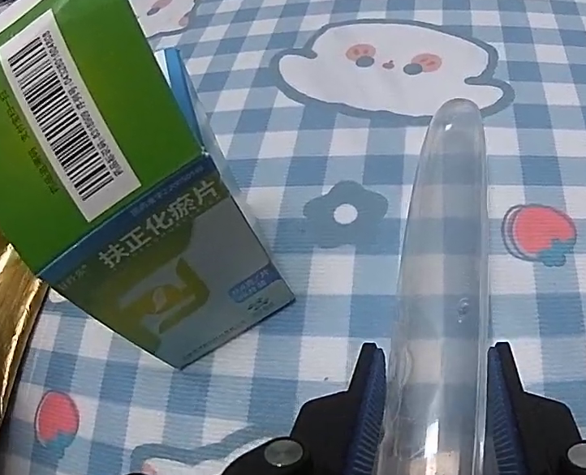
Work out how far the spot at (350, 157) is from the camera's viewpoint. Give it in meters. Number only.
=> 0.193
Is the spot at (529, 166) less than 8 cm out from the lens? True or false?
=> False.
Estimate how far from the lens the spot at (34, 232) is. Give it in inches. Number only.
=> 3.9
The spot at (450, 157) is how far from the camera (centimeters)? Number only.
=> 17.6
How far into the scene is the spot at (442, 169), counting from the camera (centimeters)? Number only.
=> 17.4
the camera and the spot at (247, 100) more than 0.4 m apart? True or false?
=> False.
